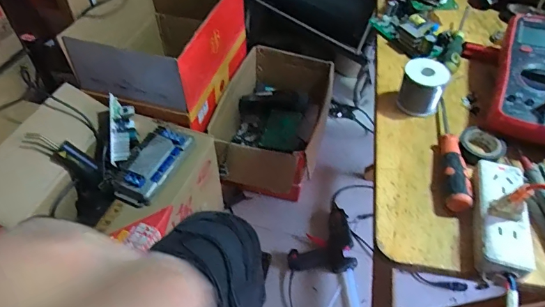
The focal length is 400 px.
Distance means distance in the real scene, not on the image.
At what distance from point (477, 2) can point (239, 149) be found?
55.0 centimetres

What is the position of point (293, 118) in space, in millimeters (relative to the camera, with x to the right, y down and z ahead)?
(60, -98, 1132)

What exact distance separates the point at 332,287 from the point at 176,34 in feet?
2.770

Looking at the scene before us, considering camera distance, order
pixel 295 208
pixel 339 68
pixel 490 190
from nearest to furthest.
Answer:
1. pixel 490 190
2. pixel 295 208
3. pixel 339 68

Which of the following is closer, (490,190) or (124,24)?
(490,190)

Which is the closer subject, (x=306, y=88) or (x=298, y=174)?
(x=298, y=174)

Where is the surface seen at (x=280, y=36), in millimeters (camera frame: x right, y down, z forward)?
(27, -390, 1332)

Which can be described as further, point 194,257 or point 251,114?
point 251,114

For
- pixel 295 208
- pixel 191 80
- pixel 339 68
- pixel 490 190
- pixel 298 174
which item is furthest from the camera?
pixel 339 68

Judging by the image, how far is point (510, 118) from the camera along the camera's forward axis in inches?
17.48

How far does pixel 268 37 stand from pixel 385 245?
3.512 ft

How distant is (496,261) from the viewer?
0.347m

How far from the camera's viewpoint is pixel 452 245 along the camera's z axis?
0.386m

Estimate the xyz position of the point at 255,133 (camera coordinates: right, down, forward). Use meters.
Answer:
(-0.049, -0.057, 1.149)

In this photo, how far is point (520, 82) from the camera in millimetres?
467

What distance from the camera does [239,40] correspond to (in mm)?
1082

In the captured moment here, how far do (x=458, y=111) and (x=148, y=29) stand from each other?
0.932 meters

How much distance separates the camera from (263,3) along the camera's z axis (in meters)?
1.240

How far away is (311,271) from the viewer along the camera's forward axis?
36.78 inches

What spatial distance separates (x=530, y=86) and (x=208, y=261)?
1.365ft

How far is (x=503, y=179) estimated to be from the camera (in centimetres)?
40.2

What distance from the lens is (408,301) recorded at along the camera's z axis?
94.3 cm

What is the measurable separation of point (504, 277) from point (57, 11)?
996 millimetres
